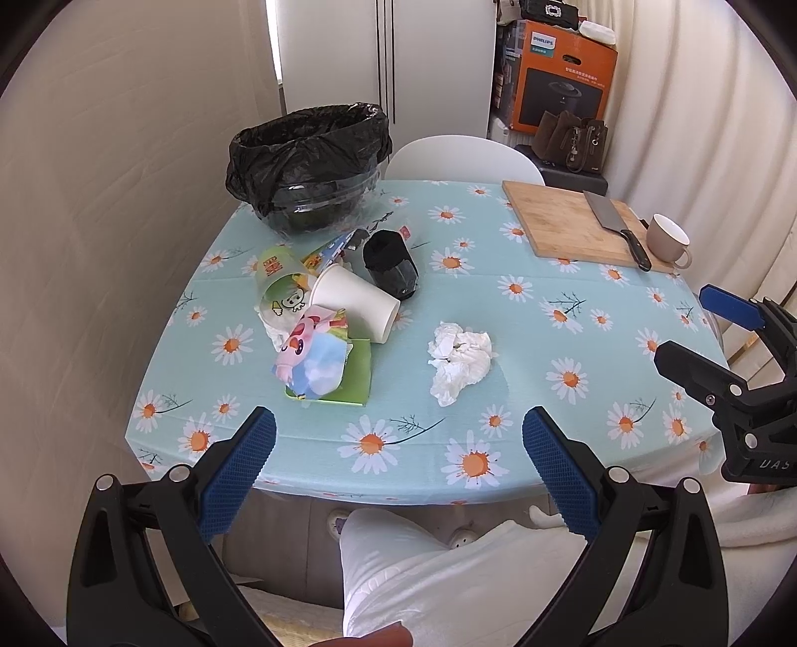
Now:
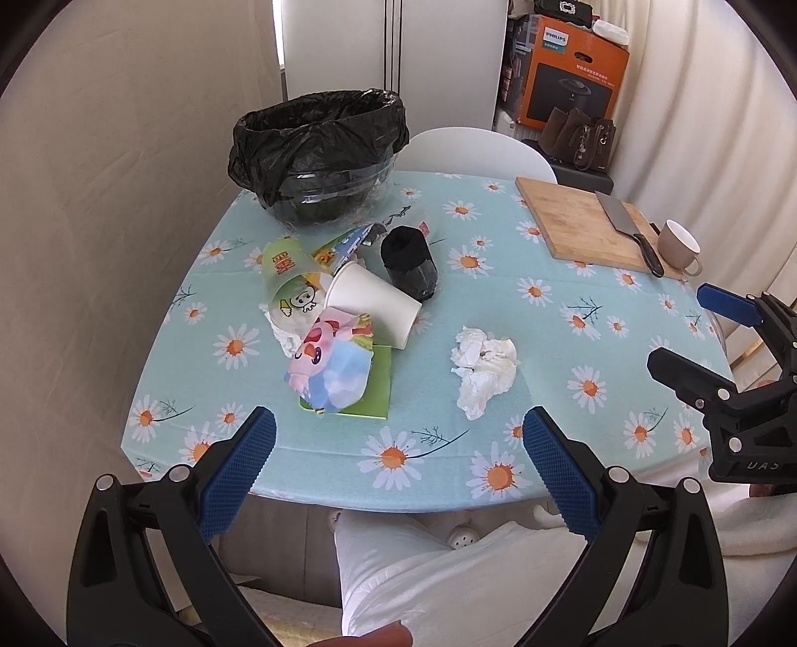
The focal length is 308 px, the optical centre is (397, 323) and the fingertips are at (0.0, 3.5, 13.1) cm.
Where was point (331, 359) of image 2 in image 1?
[311, 349]
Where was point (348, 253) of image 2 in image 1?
[333, 256]
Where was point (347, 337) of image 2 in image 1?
[325, 329]
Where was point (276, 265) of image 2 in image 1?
[266, 268]
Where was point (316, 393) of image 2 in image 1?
[297, 381]
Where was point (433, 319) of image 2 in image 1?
[414, 316]
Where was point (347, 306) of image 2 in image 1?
[329, 303]
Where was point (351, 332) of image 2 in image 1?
[329, 324]
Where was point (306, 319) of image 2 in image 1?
[295, 318]
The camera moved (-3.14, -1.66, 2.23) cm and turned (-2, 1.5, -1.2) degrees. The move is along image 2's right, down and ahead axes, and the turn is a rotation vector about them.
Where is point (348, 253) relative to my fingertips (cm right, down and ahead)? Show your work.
Same point in image 1: (333, 256)
Lens distortion: too large to triangulate
Depth ≈ 34.0 cm
Right of the camera ≈ -5.6 cm
Down from the camera ≈ -8.0 cm
Offset = (right, down, depth) - fingertips = (-5.6, -8.0, 34.0) - (0.0, 3.5, 13.1) = (-5.6, -11.5, 20.9) cm
Is that point where the fingertips would close? no
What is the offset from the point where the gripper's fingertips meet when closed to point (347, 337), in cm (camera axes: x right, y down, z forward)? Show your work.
Same point in image 1: (325, 329)
Lens distortion: small
Without the rotation = (325, 329) rotated by (2, -1.5, 1.2) degrees = (316, 317)
Parallax in x = 316 - 347 = -31 px
Pixels from centre = 316 - 397 = -81 px
Depth = (focal length · move right - pixels from centre · move ahead) / parallax = (308 · (-3.14) - (-81) · 2.23) / (-31) = (-967.12 - (-180.63)) / (-31) = -786.49 / (-31) = 25.4 cm
Right of the camera = (x - centre x) · depth / focal length = (347 - 397) · 25.4 / 308 = -4.1 cm
Down from the camera = (y - centre y) · depth / focal length = (337 - 323) · 25.4 / 308 = 1.2 cm
Offset = (right, down, depth) - fingertips = (-4.1, 1.2, 25.4) - (0.0, 3.5, 13.1) = (-4.1, -2.3, 12.3) cm
Is that point where the fingertips would close? no
